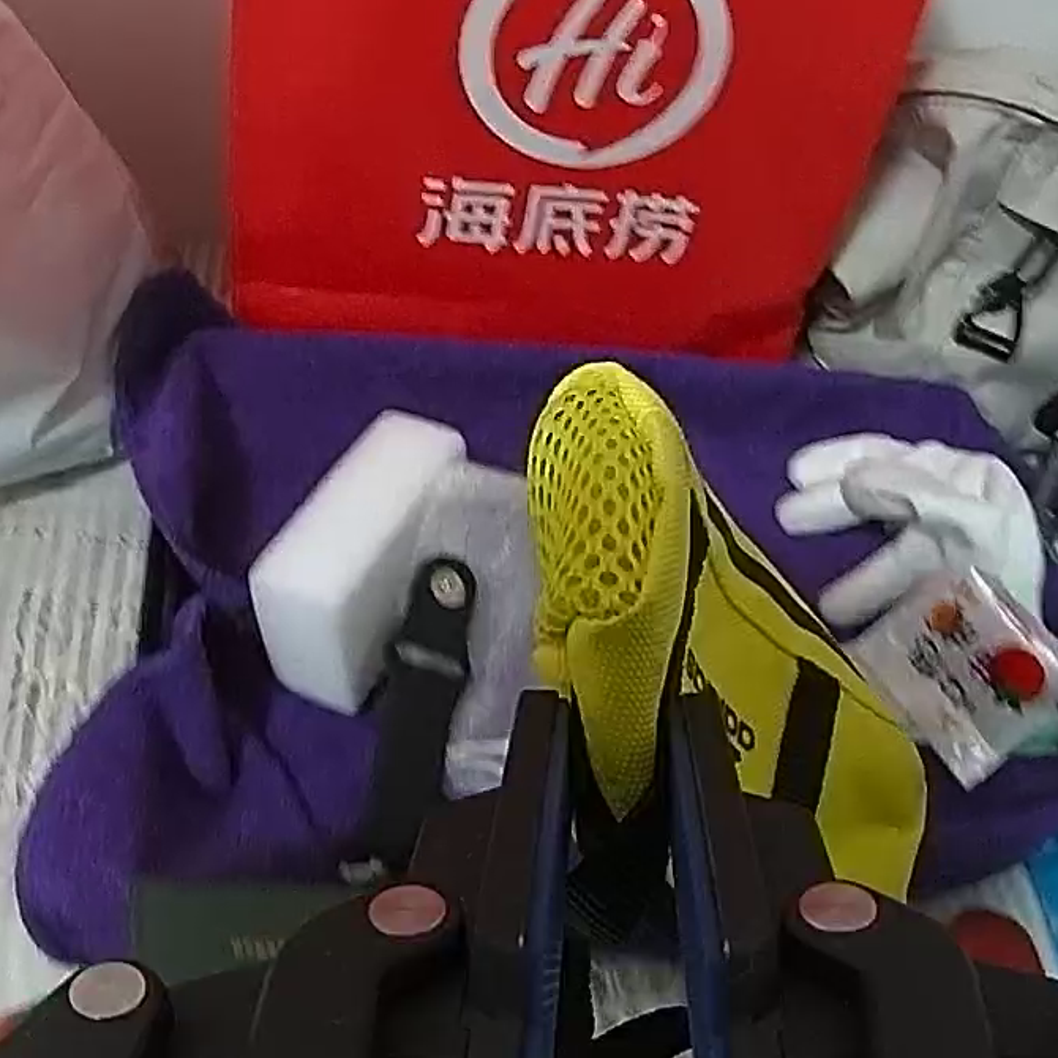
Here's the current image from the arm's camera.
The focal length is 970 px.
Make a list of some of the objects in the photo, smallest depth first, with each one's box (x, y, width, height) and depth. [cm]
1. black strap: [565, 701, 106, 245], 11.5 cm
2. black strap: [772, 660, 68, 150], 16.2 cm
3. white sponge block: [248, 411, 218, 303], 24.9 cm
4. black strap: [343, 557, 134, 321], 27.3 cm
5. white glove: [775, 434, 270, 194], 30.6 cm

